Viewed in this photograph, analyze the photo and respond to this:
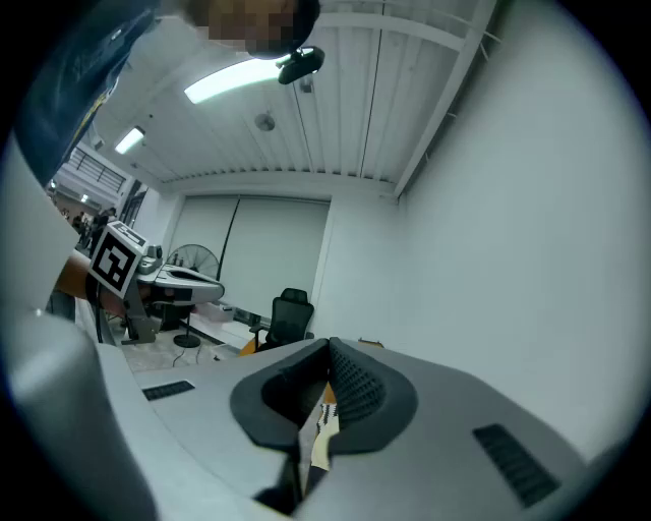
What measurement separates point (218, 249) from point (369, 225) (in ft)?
8.705

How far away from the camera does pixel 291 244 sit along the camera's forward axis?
235.4cm

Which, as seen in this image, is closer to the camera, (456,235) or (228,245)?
(456,235)

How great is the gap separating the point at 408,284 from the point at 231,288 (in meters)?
2.666

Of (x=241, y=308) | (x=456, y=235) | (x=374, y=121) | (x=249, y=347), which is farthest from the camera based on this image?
(x=241, y=308)

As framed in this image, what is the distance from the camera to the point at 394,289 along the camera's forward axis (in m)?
1.952

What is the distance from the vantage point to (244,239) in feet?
8.103

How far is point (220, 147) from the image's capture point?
5.736 ft

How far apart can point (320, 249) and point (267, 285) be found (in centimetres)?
101.3

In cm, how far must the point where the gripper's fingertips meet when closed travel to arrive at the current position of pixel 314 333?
210.6

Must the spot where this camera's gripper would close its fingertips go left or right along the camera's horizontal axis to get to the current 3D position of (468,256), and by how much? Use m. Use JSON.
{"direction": "right", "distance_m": 0.949}

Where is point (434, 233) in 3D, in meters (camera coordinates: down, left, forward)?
(-0.257, -1.020, 1.258)

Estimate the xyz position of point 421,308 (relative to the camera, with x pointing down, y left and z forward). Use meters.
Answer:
(0.452, -0.901, 1.283)

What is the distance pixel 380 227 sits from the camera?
2115 mm

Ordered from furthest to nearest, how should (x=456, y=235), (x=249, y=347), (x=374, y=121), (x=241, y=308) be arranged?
(x=241, y=308)
(x=249, y=347)
(x=374, y=121)
(x=456, y=235)

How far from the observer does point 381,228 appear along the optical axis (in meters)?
2.110

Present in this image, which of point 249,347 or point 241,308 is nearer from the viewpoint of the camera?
point 249,347

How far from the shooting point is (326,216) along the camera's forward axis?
2372mm

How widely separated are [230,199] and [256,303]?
2082 mm

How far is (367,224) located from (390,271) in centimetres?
73.2

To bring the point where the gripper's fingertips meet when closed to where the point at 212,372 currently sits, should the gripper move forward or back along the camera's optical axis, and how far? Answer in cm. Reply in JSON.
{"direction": "back", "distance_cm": 5.6}

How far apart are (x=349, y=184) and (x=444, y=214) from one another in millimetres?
1469

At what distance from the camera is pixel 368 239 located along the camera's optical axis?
2.102m

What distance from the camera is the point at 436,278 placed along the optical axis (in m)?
1.145

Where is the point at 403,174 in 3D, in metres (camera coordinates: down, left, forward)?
(-1.088, -0.973, 1.673)

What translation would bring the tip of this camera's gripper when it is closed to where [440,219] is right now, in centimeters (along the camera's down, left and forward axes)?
(-42.8, -104.2, 106.9)

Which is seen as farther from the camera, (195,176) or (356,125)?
(195,176)
